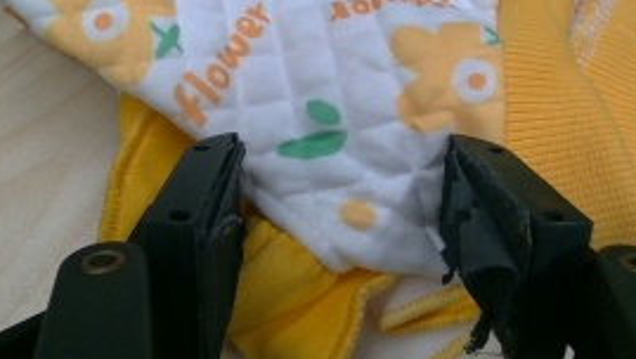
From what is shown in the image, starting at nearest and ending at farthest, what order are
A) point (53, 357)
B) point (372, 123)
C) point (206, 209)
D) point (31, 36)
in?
point (53, 357) → point (206, 209) → point (372, 123) → point (31, 36)

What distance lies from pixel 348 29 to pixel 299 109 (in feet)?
0.061

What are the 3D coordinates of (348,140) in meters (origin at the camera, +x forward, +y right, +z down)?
(0.096, 0.006, -0.007)

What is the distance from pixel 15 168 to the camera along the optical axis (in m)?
0.123

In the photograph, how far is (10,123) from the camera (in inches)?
5.03

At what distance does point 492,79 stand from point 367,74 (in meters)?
0.023

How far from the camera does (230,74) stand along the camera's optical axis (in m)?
0.098

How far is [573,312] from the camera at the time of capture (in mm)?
72

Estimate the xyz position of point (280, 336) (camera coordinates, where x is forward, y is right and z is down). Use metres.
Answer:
(0.092, -0.007, 0.028)

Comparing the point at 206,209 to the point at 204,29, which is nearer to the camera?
the point at 206,209

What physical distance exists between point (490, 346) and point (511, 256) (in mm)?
43

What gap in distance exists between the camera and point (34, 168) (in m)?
0.123

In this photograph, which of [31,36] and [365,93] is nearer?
[365,93]

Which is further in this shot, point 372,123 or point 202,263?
point 372,123

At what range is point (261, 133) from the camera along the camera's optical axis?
0.097 m

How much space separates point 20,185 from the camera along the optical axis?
0.399 ft

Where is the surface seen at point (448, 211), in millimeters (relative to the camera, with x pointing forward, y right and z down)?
(91, 23, 5)

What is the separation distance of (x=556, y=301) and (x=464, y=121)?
0.037 m

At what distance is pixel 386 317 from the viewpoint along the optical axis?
9.8 centimetres

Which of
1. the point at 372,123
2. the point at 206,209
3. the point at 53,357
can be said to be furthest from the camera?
the point at 372,123

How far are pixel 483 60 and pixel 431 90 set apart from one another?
12mm

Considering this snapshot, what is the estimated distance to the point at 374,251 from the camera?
0.092 m

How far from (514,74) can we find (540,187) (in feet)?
0.112
